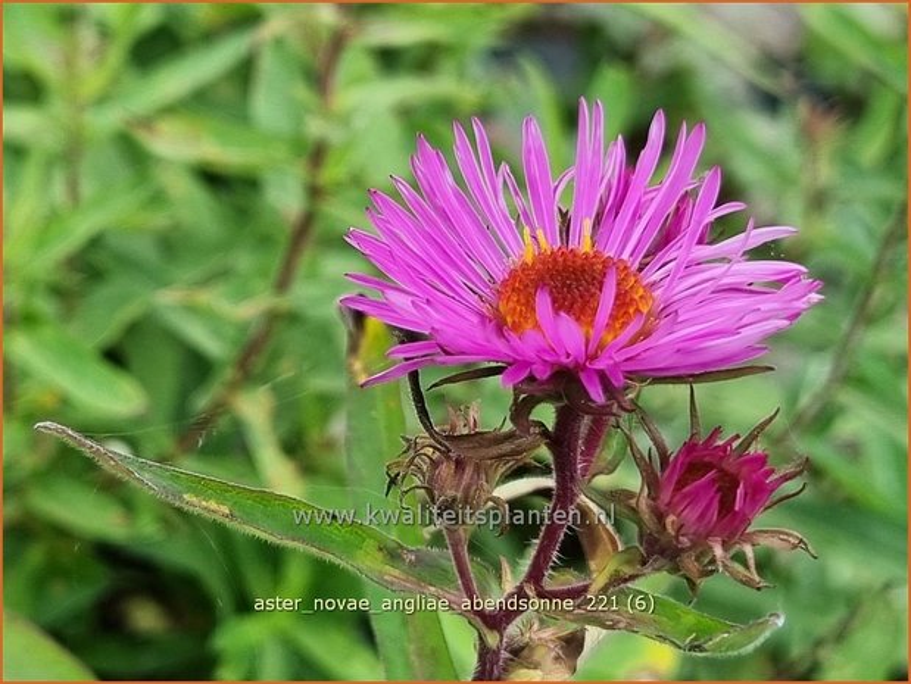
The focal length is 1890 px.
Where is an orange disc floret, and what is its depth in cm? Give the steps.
Pixel: (571, 290)
Edges: (498, 289), (651, 293)
Apparent size = sqrt((651 - 498)^2 + (293 - 289)^2) = 153 px
Actual size: about 1.3 cm
Depth = focal length * actual size / apparent size = 1890 * 1.3 / 153 = 16.1 cm
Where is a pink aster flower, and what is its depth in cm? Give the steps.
Pixel: (573, 264)
Edges: (348, 237), (816, 281)
Apparent size = sqrt((816 - 348)^2 + (281 - 237)^2) = 470 px
Actual size: about 3.9 cm
Depth = focal length * actual size / apparent size = 1890 * 3.9 / 470 = 15.7 cm
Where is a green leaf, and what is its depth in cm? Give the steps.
Pixel: (278, 519)
Edges: (36, 427), (459, 595)
Apparent size = sqrt((459 - 36)^2 + (595 - 427)^2) = 455 px
Actual size: about 3.9 cm
Depth = focal length * actual size / apparent size = 1890 * 3.9 / 455 = 16.2 cm
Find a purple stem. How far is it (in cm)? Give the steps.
Pixel: (554, 528)
Edges: (489, 678), (586, 417)
Apparent size = sqrt((586 - 489)^2 + (678 - 417)^2) = 278 px
Actual size: about 2.3 cm
Depth = focal length * actual size / apparent size = 1890 * 2.3 / 278 = 15.6 cm
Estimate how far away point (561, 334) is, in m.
0.146
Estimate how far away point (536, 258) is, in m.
0.168
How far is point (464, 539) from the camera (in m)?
0.161
